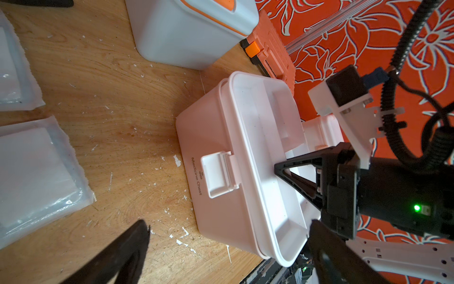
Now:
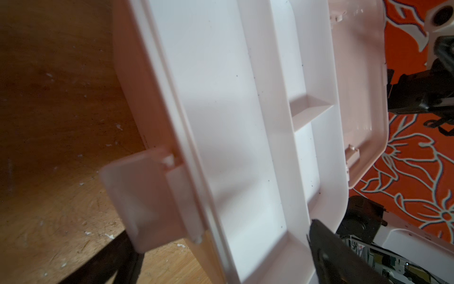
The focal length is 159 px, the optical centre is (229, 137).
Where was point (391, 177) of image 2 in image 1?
hidden
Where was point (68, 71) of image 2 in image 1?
[143, 127]
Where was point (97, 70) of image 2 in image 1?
[156, 126]
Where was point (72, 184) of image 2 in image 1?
[136, 190]
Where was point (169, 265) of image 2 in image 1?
[184, 266]
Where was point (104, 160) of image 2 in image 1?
[153, 178]
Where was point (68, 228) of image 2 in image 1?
[130, 219]
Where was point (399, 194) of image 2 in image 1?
[381, 231]
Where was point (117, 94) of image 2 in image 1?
[164, 139]
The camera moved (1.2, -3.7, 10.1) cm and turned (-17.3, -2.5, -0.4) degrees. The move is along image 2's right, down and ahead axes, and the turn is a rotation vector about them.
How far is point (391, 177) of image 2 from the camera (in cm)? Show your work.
Match in image 1: hidden, so can't triangulate
Estimated depth ≈ 55.7 cm
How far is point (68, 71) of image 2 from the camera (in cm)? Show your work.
Match in image 1: (143, 127)
Lens distortion: small
Corrected for the turn = (143, 127) rotated by (17.3, 2.5, 0.4) degrees = (147, 77)
Disparity in x = 147 - 68 = 79 px
Pixels from centre = 147 - 229 = -82 px
Depth = (focal length × move right - pixels from centre × move ahead) / disparity = (159 × 1.2 - (-82) × 10.1) / 79 = (190.8 - (-828.2)) / 79 = 1019 / 79 = 12.9 cm
